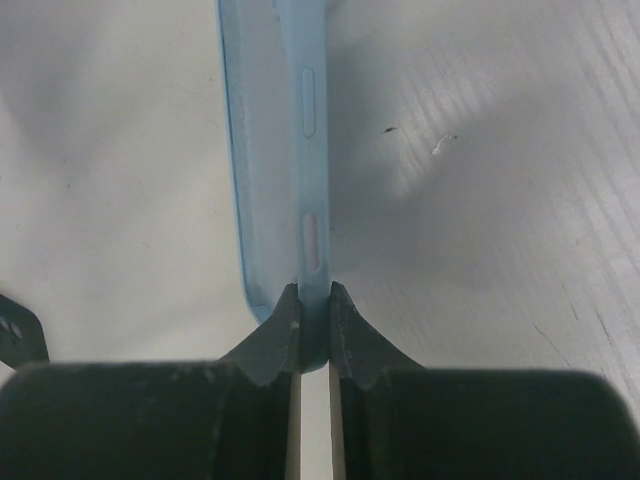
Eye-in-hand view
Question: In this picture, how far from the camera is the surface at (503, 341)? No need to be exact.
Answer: 15 cm.

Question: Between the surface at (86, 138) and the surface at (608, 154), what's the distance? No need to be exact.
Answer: 24 cm.

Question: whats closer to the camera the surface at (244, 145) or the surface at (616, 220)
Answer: The surface at (616, 220).

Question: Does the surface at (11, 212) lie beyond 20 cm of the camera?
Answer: Yes.

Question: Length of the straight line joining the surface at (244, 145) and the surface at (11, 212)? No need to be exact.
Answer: 23 cm.

